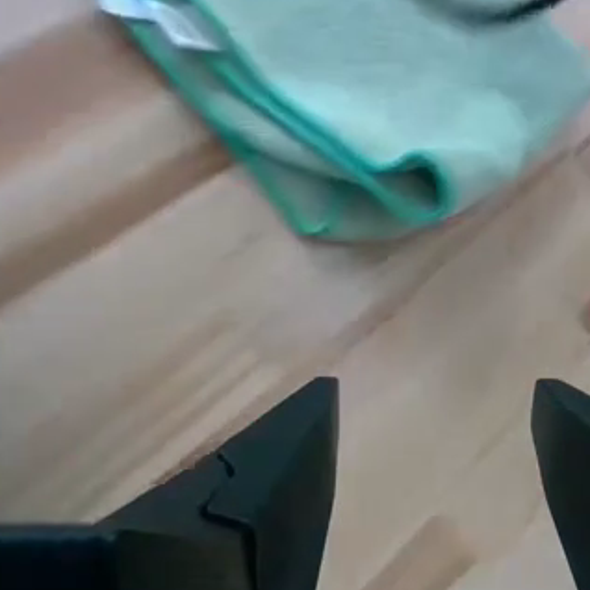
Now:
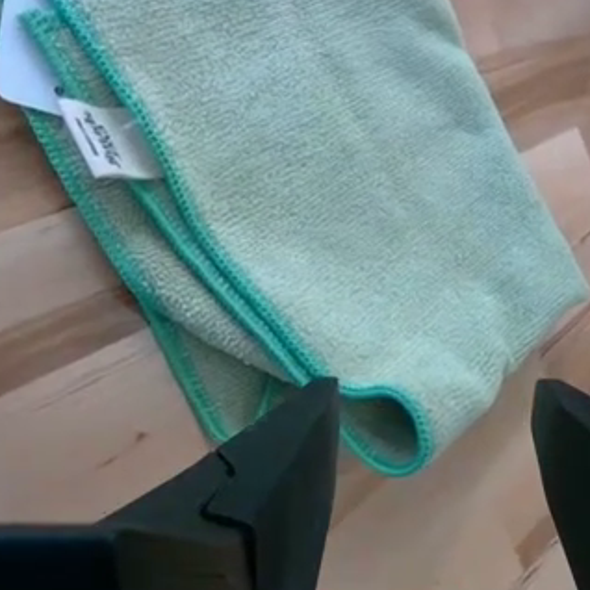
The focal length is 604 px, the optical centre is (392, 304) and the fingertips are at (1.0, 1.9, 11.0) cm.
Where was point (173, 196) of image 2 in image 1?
[238, 61]
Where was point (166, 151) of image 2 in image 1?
[227, 28]
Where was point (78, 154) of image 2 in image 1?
[165, 39]
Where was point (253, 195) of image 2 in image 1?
[299, 52]
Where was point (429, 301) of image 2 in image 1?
[452, 106]
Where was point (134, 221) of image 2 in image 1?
[214, 85]
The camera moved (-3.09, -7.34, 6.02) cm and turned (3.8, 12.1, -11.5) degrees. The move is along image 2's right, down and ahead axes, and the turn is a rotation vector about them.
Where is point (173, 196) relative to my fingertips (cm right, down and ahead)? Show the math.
Match in image 1: (238, 61)
Lens distortion: small
With the camera's turn undone = (238, 61) rotated by (-3.8, -12.1, 11.5) degrees = (151, 51)
Disparity in y = 51 - 196 = -145 px
Pixels from centre = 51 - 304 = -253 px
Depth = (focal length * move down - pixels from centre * move ahead) / disparity = (604 * (-7.34) - (-253) * 6.02) / (-145) = (-4433.36 - (-1523.06)) / (-145) = -2910.3 / (-145) = 20.1 cm
Right of the camera = (x - centre x) * depth / focal length = (173 - 392) * 20.1 / 604 = -7.3 cm
Down from the camera = (y - centre y) * depth / focal length = (196 - 304) * 20.1 / 604 = -3.6 cm
From the fingertips = (right, down, depth) - fingertips = (-7.3, -3.6, 20.1) - (1.0, 1.9, 11.0) = (-8.3, -5.5, 9.1) cm
Between the fingers? no
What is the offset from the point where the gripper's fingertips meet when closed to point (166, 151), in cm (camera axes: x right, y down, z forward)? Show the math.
Match in image 1: (227, 28)
Lens distortion: small
With the camera's turn undone = (227, 28) rotated by (-3.8, -12.1, 11.5) degrees = (147, 16)
Disparity in y = 16 - 151 = -135 px
Pixels from centre = 16 - 304 = -288 px
Depth = (focal length * move down - pixels from centre * move ahead) / disparity = (604 * (-7.34) - (-288) * 6.02) / (-135) = (-4433.36 - (-1733.76)) / (-135) = -2699.6 / (-135) = 20.0 cm
Right of the camera = (x - centre x) * depth / focal length = (166 - 392) * 20.0 / 604 = -7.5 cm
Down from the camera = (y - centre y) * depth / focal length = (151 - 304) * 20.0 / 604 = -5.1 cm
From the fingertips = (right, down, depth) - fingertips = (-7.5, -5.1, 20.0) - (1.0, 1.9, 11.0) = (-8.5, -7.0, 9.0) cm
Between the fingers? no
